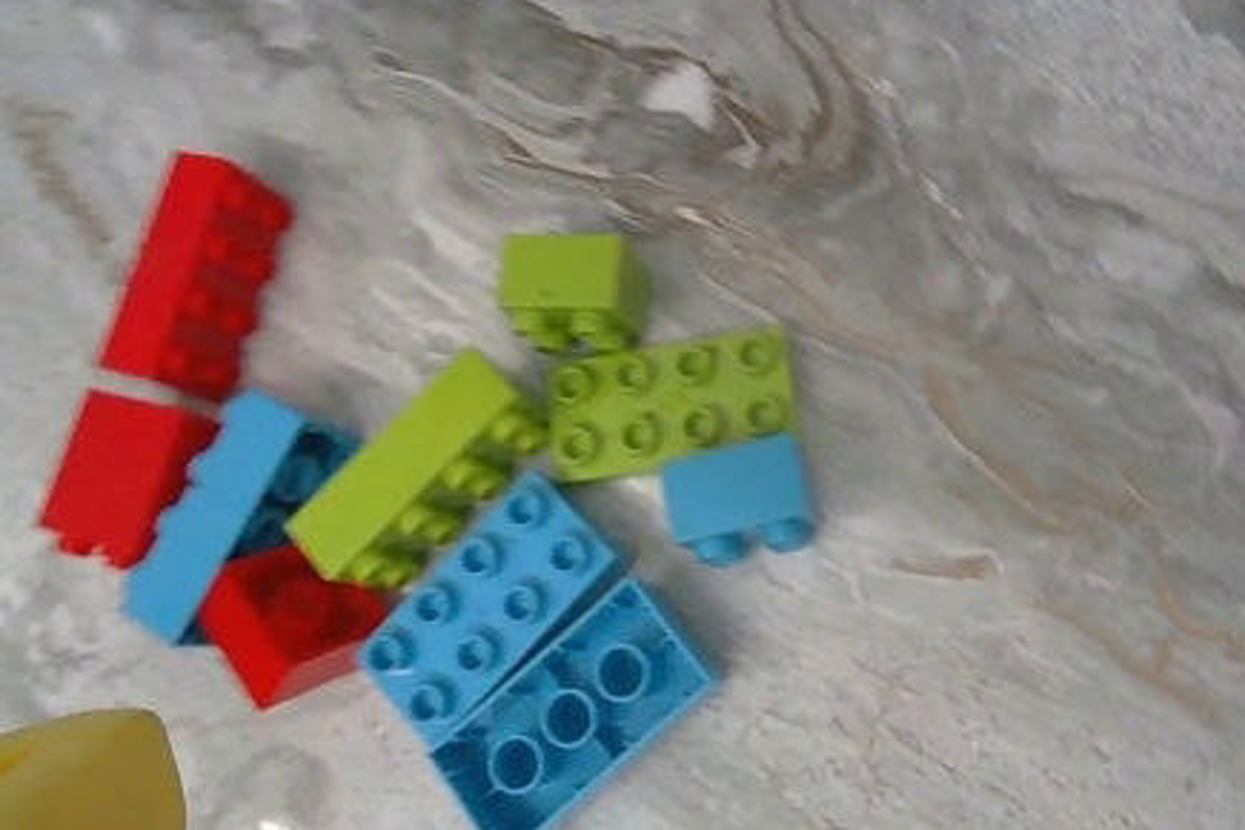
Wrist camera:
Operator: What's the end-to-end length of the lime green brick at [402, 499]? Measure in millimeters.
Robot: 64 millimeters
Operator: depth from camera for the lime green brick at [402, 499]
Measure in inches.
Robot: 10.6 inches
